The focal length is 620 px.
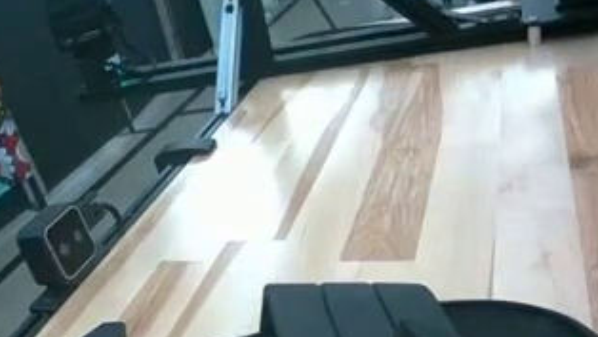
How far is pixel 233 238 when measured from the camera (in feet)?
1.472

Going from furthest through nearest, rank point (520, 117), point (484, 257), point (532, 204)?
point (520, 117) → point (532, 204) → point (484, 257)

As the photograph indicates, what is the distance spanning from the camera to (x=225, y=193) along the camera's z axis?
1.711 ft

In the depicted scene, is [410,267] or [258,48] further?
[258,48]

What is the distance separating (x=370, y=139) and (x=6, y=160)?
231.0 cm

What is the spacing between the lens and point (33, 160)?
8.669 feet

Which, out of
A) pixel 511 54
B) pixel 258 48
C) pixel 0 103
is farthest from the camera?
pixel 0 103

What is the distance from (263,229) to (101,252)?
128mm

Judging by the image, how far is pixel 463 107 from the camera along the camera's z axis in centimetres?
58.0

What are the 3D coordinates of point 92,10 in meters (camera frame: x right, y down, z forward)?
(-0.282, -0.215, 0.833)

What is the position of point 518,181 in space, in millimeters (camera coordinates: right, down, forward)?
(146, 11, 446)

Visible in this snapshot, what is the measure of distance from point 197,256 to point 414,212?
153mm

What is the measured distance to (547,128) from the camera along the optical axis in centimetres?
51.2

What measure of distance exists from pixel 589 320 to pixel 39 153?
272.0 centimetres

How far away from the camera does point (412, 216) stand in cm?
43.3

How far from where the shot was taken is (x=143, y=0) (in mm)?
3389

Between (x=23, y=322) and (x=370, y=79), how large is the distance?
452 millimetres

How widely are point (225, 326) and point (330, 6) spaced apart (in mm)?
619

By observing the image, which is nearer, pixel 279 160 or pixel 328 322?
pixel 328 322

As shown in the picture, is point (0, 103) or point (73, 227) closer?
point (73, 227)

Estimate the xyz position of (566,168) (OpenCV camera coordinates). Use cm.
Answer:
(17.7, 0.2, 44.9)

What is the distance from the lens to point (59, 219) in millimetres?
422

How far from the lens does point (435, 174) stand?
1.577 feet
